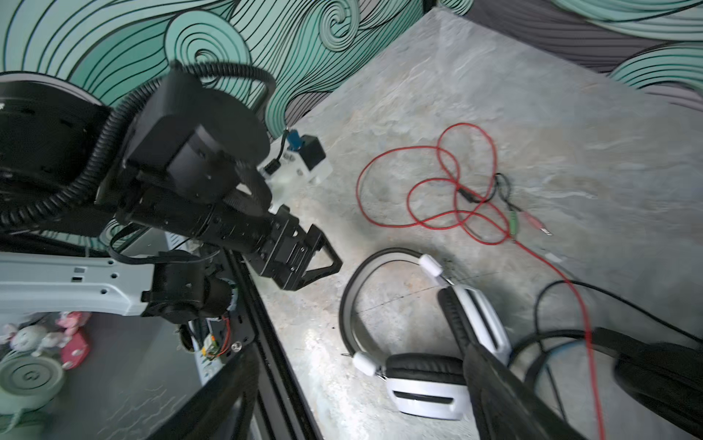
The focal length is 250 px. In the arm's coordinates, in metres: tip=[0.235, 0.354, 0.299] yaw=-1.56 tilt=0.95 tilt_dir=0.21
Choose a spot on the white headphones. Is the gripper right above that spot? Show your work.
White headphones: at (426, 382)
Where the gripper would land: (415, 349)
Offset right in the image: about 0.015 m
Offset up in the image: about -0.028 m
Image right, in the arm's axes = (cos(yaw), sin(yaw)) = (cos(-1.56), sin(-1.56)) = (0.011, -1.000)
Image up, in the arm's axes = (-sin(yaw), cos(yaw)) = (1.000, 0.011)
Move = offset right * image right + offset up * image up = 0.015 * (0.011, -1.000) + (-0.028) * (1.000, 0.011) = (-0.028, -0.015) m
Target = tip + move = (0.235, 0.354) + (-0.028, -0.015) = (0.207, 0.339) m
Length of the move = sqrt((-0.028)^2 + (-0.015)^2) = 0.032 m
Lined up (within 0.02 m)? 0.032 >= 0.02, so no
